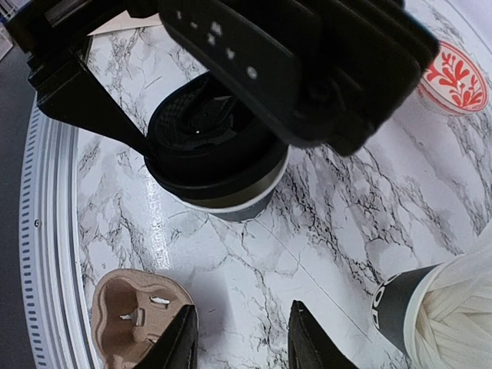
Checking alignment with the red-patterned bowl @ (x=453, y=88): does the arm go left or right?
Pretty sure it's right.

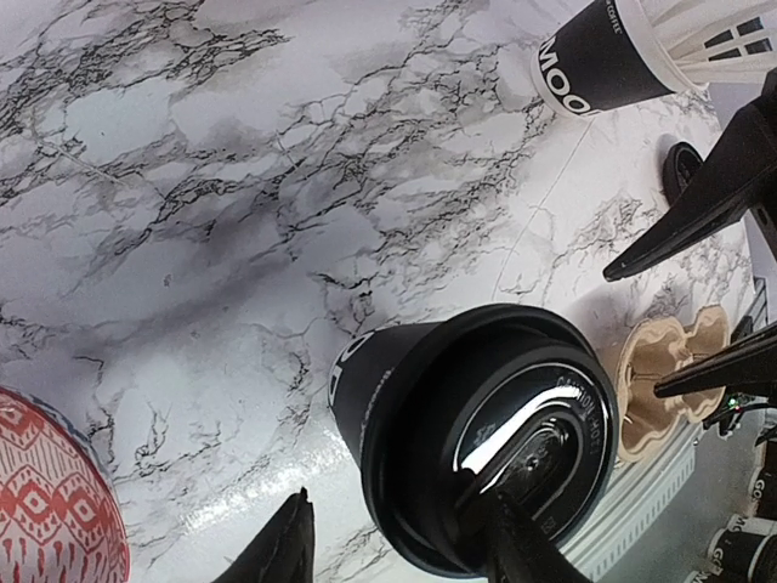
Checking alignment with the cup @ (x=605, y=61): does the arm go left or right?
Pretty sure it's right.

